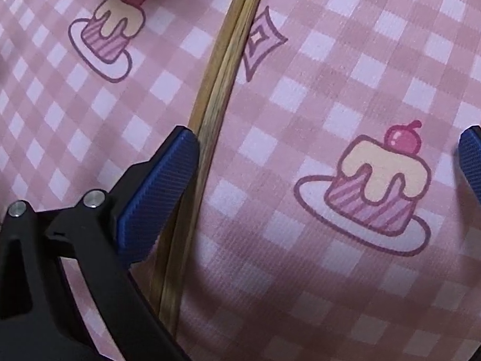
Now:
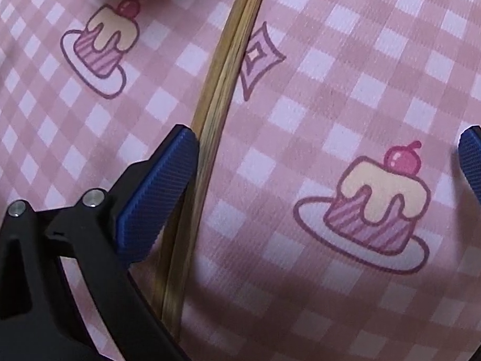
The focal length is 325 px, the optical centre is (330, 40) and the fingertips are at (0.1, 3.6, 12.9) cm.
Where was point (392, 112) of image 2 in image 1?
[392, 92]
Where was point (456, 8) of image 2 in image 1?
out of view
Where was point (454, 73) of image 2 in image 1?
[453, 55]
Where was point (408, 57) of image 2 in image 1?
[407, 39]
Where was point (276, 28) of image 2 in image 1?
[278, 12]
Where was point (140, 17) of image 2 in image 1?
[146, 4]
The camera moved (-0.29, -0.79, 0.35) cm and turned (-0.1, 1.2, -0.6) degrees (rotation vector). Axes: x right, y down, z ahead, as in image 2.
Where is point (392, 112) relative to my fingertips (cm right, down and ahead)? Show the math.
Match in image 1: (392, 92)
Lens distortion: too large to triangulate
Depth by eye: about 12.7 cm
Right of the camera = (x - centre x) * depth / focal length = (392 - 330) * 12.7 / 325 = 2.4 cm
Down from the camera = (y - centre y) * depth / focal length = (112 - 40) * 12.7 / 325 = 2.8 cm
Offset = (right, down, depth) - fingertips = (2.4, 2.8, 12.7) - (0.1, 3.6, 12.9) = (2.3, -0.8, -0.2) cm
Would closing now pinch that exact spot? maybe
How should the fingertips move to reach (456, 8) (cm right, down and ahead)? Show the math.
Match in image 1: out of view, so can't triangulate
Depth by eye: about 15.2 cm
Right of the camera: about 6.3 cm
Down from the camera: about -1.6 cm
Offset = (right, down, depth) - fingertips = (6.3, -1.6, 15.2) - (0.1, 3.6, 12.9) = (6.2, -5.2, 2.3) cm
Would closing now pinch that exact spot? no
